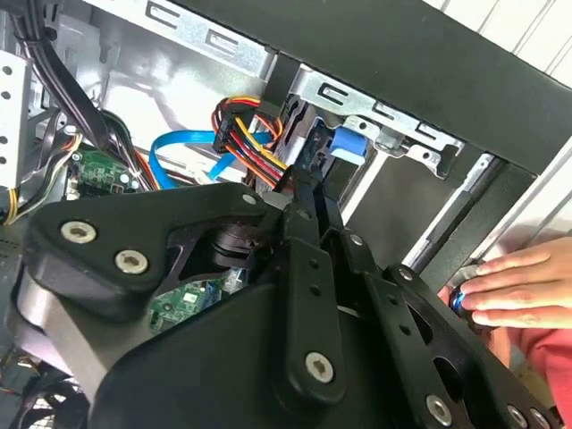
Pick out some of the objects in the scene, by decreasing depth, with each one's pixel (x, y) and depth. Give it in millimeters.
green circuit board: [169, 309]; 404 mm
black computer fan: [51, 399]; 342 mm
green circuit board: [96, 169]; 313 mm
blue flat cable: [226, 160]; 258 mm
black cable bundle: [107, 133]; 207 mm
blue flat cable: [176, 137]; 190 mm

